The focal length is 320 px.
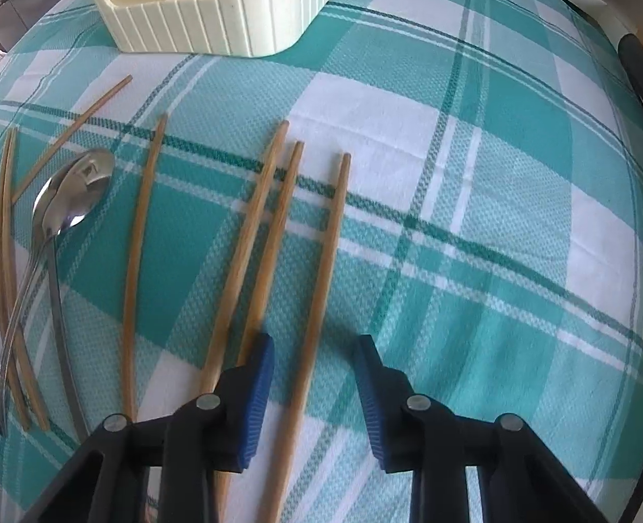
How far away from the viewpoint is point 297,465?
0.11 meters

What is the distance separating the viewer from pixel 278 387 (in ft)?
0.40

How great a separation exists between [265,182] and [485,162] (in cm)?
12.1

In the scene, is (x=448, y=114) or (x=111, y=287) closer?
(x=111, y=287)

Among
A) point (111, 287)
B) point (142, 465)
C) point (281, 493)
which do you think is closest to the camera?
point (142, 465)

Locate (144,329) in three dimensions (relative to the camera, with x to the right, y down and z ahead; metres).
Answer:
(-0.080, 0.031, 0.124)

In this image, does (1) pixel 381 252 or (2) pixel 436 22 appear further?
(2) pixel 436 22

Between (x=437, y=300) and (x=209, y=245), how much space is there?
4.13 inches

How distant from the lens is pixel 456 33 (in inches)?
7.35

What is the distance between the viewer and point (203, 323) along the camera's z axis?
0.416ft

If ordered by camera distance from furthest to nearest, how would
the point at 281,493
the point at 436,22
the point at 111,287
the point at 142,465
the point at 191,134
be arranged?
the point at 436,22 > the point at 191,134 > the point at 111,287 > the point at 281,493 > the point at 142,465

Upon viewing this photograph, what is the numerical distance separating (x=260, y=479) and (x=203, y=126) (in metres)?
0.18

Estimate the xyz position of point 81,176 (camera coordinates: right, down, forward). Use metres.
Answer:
(-0.134, -0.047, 0.133)

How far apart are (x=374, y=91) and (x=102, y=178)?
16.3 cm

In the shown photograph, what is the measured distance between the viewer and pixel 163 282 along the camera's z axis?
13.1 centimetres

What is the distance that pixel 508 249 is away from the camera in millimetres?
139

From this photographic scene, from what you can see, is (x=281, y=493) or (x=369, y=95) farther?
(x=369, y=95)

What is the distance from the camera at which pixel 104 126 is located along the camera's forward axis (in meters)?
0.15

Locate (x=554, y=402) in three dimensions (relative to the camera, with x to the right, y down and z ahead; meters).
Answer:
(0.123, 0.074, 0.118)

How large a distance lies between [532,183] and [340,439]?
170mm

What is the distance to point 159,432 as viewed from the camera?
0.07 metres

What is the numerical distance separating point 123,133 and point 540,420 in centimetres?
28.3

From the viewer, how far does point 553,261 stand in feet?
0.45
